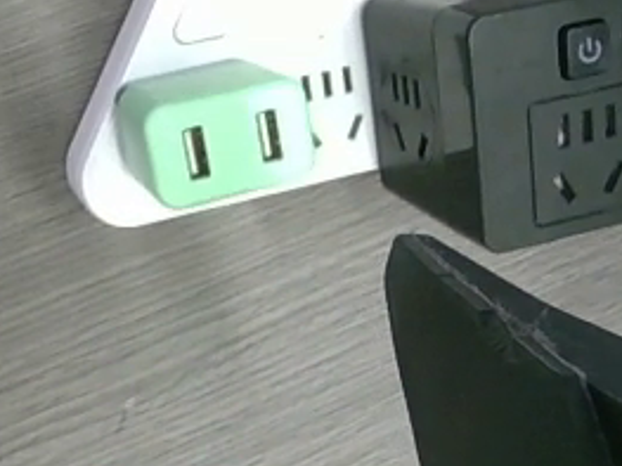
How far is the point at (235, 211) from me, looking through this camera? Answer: Looks like 29.6 cm.
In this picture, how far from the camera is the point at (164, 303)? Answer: About 29.1 cm from the camera.
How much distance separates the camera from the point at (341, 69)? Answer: Around 26.6 cm.
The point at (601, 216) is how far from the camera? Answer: 23.8 cm or so.
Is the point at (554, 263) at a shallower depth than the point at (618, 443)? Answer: no
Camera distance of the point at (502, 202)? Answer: Roughly 22.9 cm from the viewpoint.
